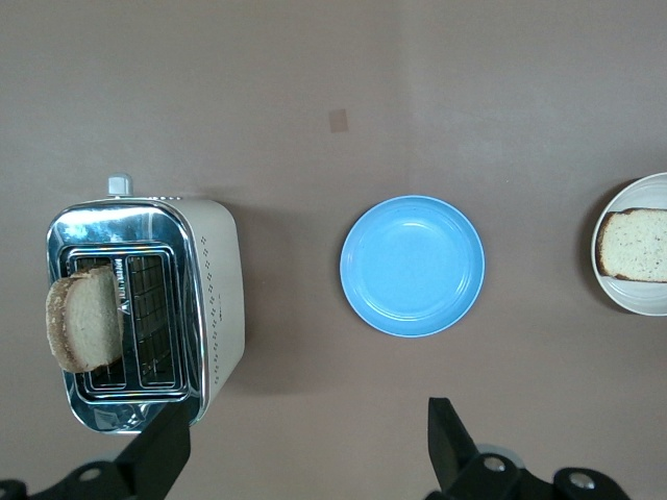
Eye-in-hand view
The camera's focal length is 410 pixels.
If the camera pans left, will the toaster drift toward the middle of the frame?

yes

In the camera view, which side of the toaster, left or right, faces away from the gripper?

left

